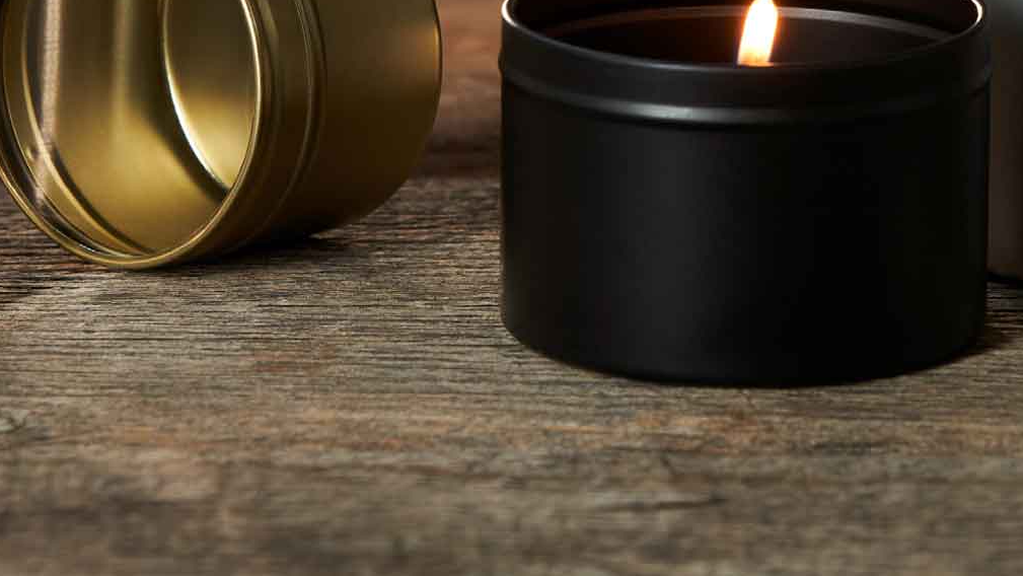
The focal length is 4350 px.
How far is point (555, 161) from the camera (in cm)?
75.0
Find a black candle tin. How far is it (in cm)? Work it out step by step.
Position in the image: (745, 170)
Opposite edges: (500, 159), (978, 183)
Span in pixels = √((978 - 500)² + (183 - 159)²) = 479 px
Physical span ≈ 8.2 cm
Depth = focal length × physical span / span in pixels = 4350 × 8.2 / 479 = 74.5 cm
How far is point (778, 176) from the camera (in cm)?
73.5
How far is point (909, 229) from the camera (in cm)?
74.5
